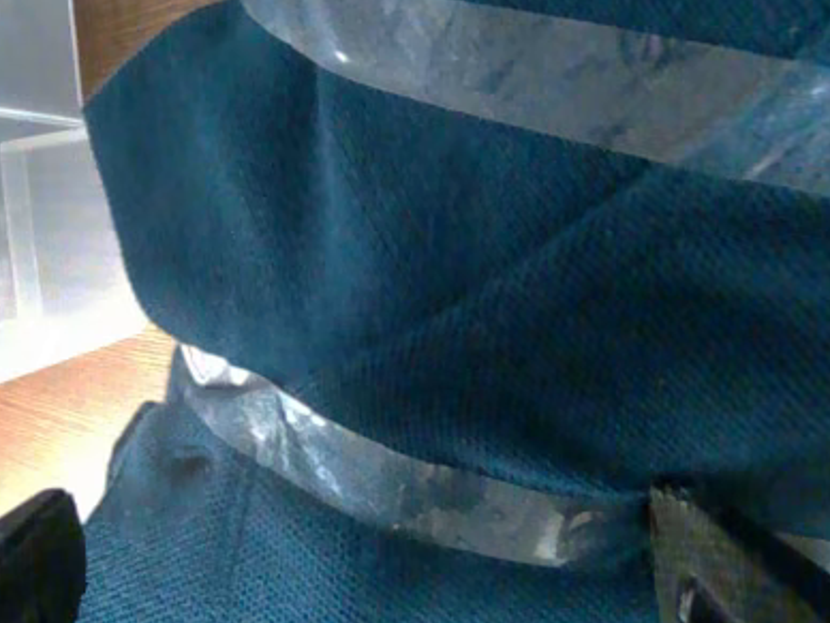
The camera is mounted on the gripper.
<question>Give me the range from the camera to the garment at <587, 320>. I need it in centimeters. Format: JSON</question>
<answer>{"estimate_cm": 7.8}</answer>
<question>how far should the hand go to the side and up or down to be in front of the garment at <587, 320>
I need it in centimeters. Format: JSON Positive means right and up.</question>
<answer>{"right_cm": 2.8, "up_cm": 3.4}</answer>
